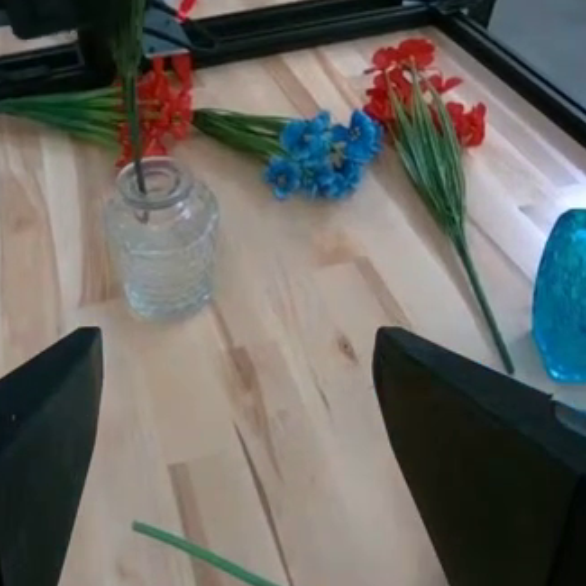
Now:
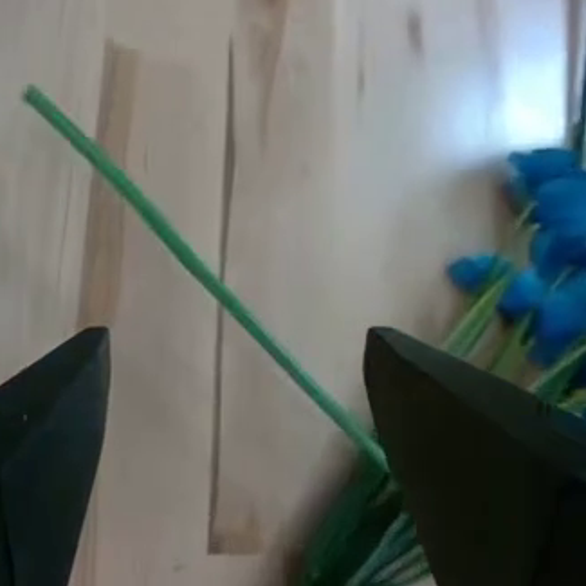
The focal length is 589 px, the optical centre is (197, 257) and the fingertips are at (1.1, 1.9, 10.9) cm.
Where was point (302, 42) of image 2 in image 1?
[276, 399]
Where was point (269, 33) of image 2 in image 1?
[255, 405]
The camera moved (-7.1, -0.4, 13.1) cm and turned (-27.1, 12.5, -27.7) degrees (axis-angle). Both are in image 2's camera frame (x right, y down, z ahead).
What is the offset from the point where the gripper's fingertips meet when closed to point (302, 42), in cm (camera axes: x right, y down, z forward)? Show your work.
Match in image 1: (276, 399)
Lens distortion: small
Corrected for the turn = (276, 399) rotated by (27.1, -12.5, 27.7) degrees = (142, 114)
Shift in x = 142 - 302 = -160 px
Pixels from centre = 142 - 197 = -55 px
Depth = (focal length * move right - pixels from centre * move ahead) / shift = (589 * (-7.1) - (-55) * 13.1) / (-160) = (-4181.9 - (-720.5)) / (-160) = -3461.4 / (-160) = 21.6 cm
Right of the camera = (x - centre x) * depth / focal length = (302 - 197) * 21.6 / 589 = 3.9 cm
Down from the camera = (y - centre y) * depth / focal length = (42 - 257) * 21.6 / 589 = -7.9 cm
Offset = (right, down, depth) - fingertips = (3.9, -7.9, 21.6) - (1.1, 1.9, 10.9) = (2.8, -9.8, 10.7) cm
Is that point where the fingertips would close? no
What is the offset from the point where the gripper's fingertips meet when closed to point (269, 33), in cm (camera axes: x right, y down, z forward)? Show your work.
Match in image 1: (255, 405)
Lens distortion: small
Corrected for the turn = (255, 405) rotated by (27.1, -12.5, 27.7) degrees = (121, 109)
Shift in x = 121 - 269 = -148 px
Pixels from centre = 121 - 197 = -76 px
Depth = (focal length * move right - pixels from centre * move ahead) / shift = (589 * (-7.1) - (-76) * 13.1) / (-148) = (-4181.9 - (-995.6)) / (-148) = -3186.3 / (-148) = 21.5 cm
Right of the camera = (x - centre x) * depth / focal length = (269 - 197) * 21.5 / 589 = 2.6 cm
Down from the camera = (y - centre y) * depth / focal length = (33 - 257) * 21.5 / 589 = -8.2 cm
Offset = (right, down, depth) - fingertips = (2.6, -8.2, 21.5) - (1.1, 1.9, 10.9) = (1.5, -10.1, 10.6) cm
Is that point where the fingertips would close? no
